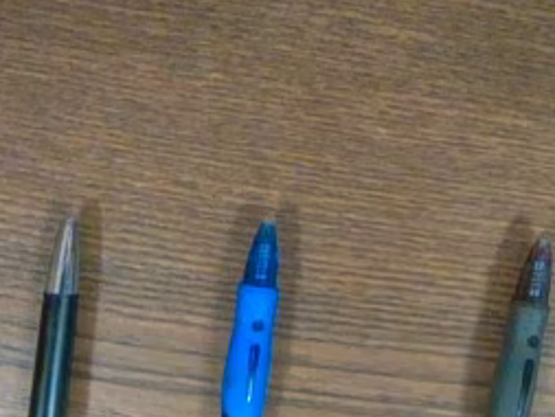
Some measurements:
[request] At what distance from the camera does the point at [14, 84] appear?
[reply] 20.6 cm
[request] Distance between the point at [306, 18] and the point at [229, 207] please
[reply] 5.6 cm
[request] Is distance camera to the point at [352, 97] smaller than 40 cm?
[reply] yep
